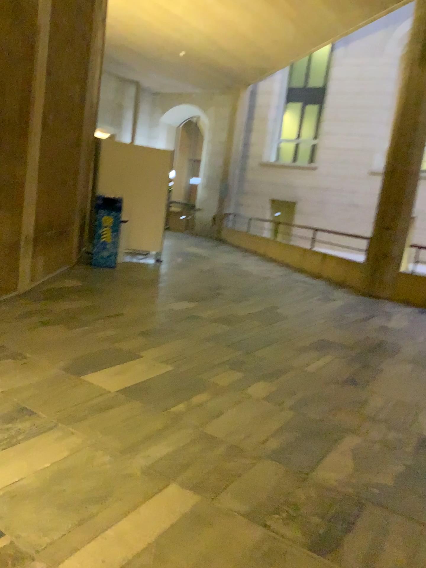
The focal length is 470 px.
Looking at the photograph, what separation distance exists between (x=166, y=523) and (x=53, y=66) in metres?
4.39

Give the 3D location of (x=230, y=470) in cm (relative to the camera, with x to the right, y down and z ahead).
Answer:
(8, 83, 203)

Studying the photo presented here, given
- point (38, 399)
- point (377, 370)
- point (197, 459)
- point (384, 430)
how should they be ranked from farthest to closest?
point (377, 370), point (384, 430), point (38, 399), point (197, 459)

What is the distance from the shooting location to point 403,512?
6.22 ft

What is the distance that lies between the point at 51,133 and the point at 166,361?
282 centimetres

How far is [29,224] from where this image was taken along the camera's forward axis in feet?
14.4

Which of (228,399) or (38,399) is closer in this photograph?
(38,399)

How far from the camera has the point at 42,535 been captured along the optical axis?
1.52 metres

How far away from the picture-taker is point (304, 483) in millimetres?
1996

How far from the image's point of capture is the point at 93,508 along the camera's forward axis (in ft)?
5.49

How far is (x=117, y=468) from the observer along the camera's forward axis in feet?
6.34

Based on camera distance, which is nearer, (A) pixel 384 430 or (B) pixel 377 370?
(A) pixel 384 430

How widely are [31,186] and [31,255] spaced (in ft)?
2.26

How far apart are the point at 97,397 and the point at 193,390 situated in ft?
1.92

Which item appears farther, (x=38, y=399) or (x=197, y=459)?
(x=38, y=399)

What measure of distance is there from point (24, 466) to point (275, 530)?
1.00 metres

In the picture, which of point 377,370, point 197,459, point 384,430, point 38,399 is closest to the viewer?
point 197,459

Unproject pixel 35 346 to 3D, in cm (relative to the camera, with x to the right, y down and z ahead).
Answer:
(-120, 47, 320)

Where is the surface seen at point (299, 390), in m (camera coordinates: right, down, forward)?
(0.57, 0.73, 3.07)

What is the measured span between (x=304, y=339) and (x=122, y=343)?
175 cm

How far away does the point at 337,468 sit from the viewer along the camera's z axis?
2.16m

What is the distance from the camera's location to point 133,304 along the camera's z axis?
4.71m

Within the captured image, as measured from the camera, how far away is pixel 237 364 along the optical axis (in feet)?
11.3
